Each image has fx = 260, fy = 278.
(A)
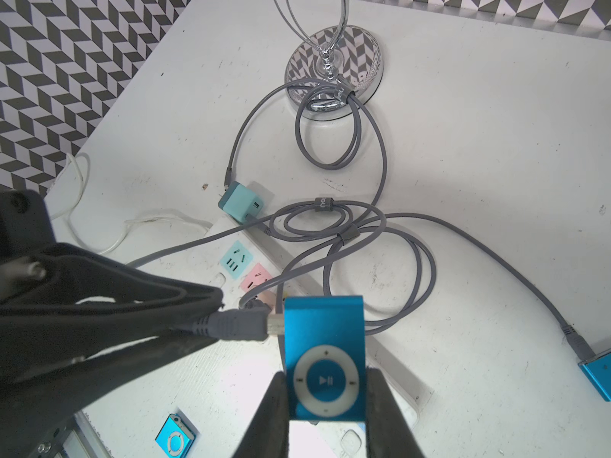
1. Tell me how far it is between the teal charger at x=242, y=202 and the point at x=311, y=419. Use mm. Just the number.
279
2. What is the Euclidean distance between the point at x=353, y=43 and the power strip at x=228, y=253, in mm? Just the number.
331
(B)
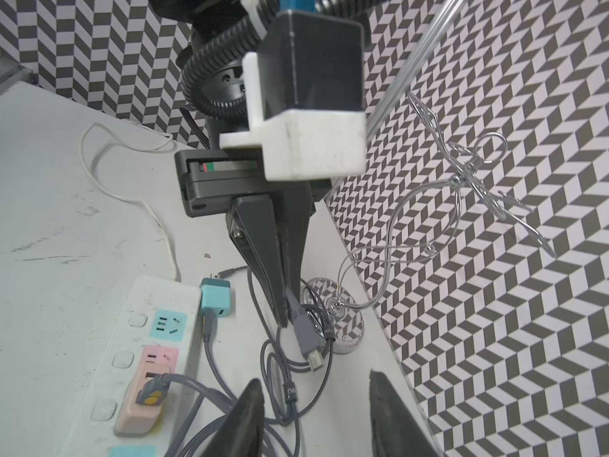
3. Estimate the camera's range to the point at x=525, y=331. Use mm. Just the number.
374
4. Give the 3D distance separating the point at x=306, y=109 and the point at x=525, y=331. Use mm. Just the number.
467
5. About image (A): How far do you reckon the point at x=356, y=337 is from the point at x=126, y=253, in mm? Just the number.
416
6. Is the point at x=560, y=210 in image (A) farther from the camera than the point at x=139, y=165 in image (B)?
No
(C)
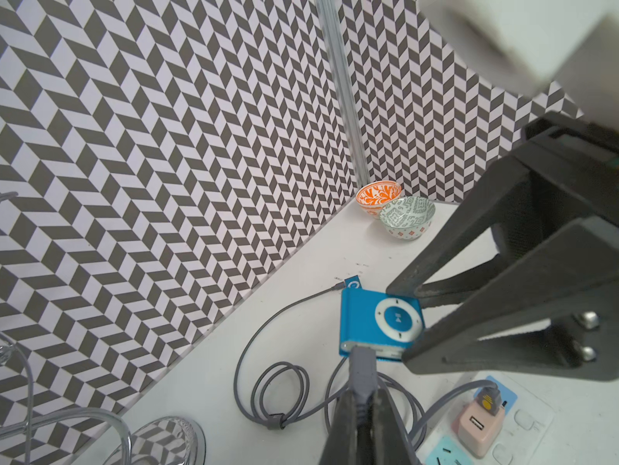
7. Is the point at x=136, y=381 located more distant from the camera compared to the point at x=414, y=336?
Yes
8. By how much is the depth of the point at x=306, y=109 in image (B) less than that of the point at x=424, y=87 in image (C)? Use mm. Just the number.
504
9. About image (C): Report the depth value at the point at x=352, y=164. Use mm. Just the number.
784
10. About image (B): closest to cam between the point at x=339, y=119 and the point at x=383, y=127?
point at x=339, y=119
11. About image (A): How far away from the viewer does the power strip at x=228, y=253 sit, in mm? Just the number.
315
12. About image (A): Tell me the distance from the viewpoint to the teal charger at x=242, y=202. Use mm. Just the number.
336
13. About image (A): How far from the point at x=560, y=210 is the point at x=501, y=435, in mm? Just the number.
212
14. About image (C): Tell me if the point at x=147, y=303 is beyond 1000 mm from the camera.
No
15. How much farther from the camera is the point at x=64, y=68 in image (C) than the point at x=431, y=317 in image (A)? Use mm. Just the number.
126
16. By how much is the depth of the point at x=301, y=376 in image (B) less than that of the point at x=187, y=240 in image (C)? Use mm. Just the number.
114
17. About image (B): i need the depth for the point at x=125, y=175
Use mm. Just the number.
462
